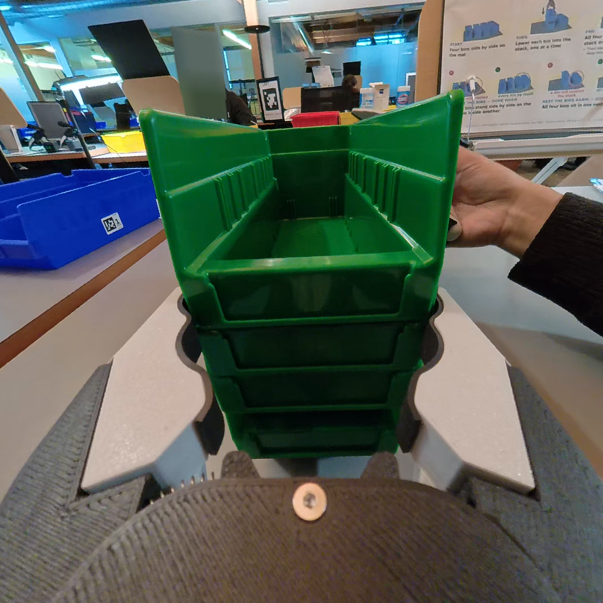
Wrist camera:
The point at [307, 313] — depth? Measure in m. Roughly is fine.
Looks like 0.11 metres.
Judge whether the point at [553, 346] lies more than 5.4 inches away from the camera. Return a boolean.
True
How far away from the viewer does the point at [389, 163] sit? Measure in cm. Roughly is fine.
I'd say 16 centimetres.
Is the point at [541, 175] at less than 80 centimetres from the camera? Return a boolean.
True
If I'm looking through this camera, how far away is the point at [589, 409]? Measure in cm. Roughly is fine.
Maybe 21 centimetres.
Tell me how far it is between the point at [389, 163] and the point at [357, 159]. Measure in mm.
Around 121 millimetres, point to point.
